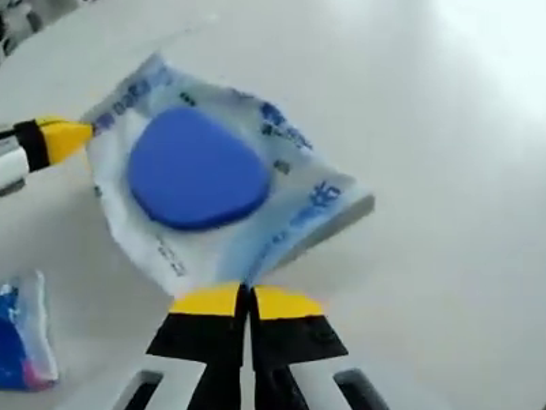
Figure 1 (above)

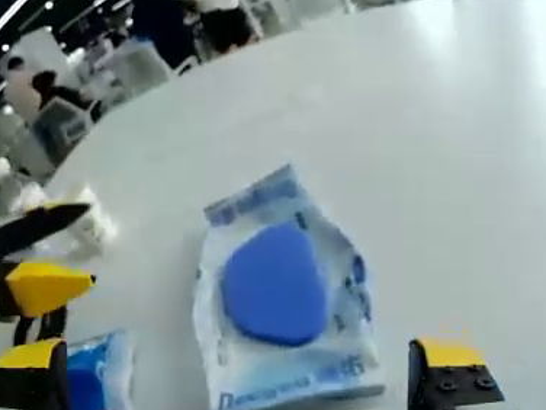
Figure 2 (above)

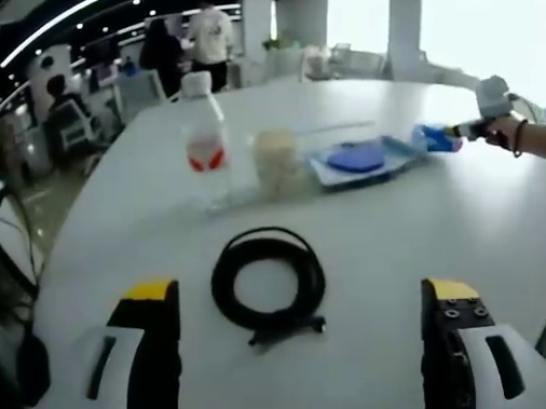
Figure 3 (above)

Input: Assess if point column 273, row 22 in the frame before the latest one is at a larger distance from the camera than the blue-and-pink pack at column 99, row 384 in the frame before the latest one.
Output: yes
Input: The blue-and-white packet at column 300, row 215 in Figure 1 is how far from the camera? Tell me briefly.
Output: Approximately 14.6 cm.
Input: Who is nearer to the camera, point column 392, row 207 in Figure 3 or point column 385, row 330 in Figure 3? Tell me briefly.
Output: Should be point column 385, row 330 in Figure 3.
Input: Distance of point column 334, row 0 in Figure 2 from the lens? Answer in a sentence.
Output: The depth is 173.3 cm.
